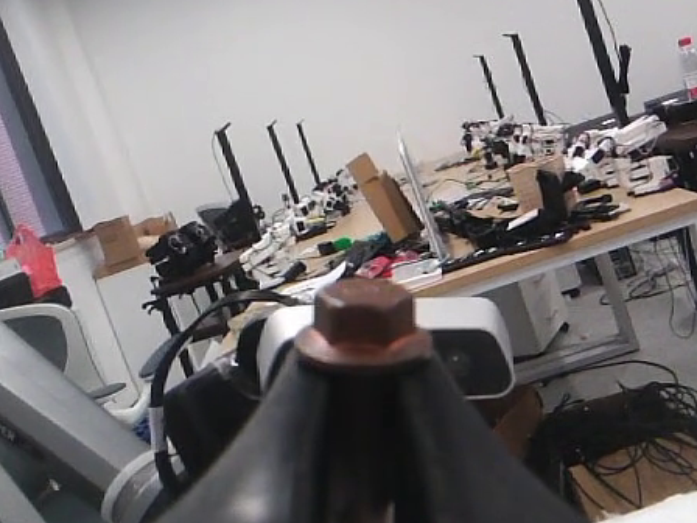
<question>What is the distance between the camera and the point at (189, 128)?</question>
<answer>206.8 in</answer>
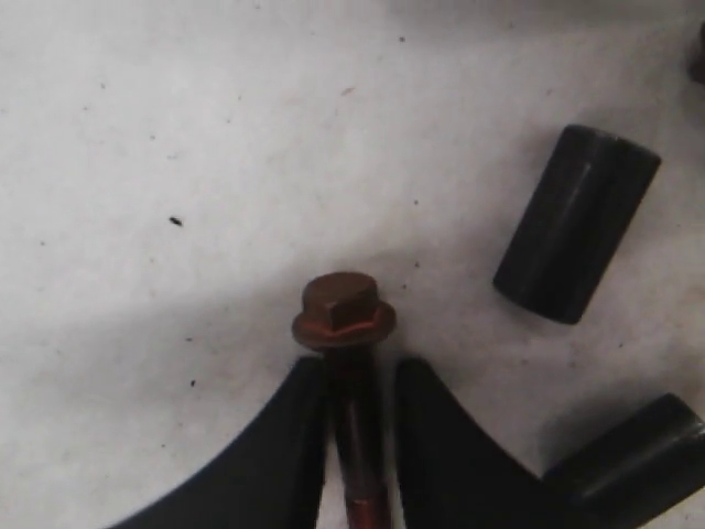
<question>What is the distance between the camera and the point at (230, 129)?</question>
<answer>4.3 in</answer>
